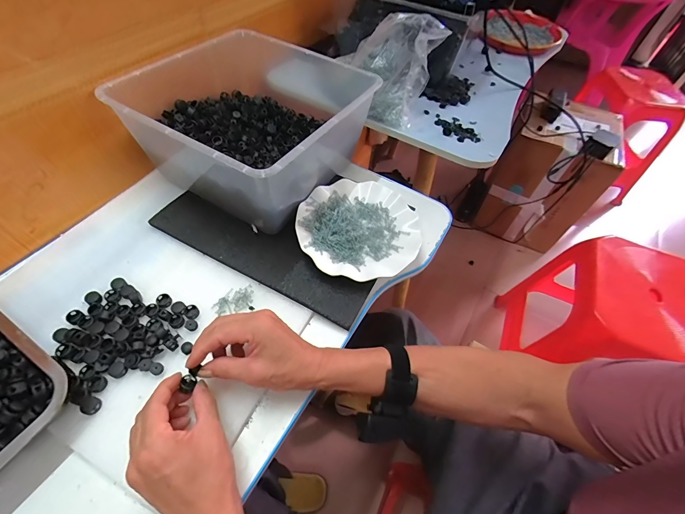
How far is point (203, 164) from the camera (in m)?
0.47
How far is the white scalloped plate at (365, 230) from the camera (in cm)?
49.6
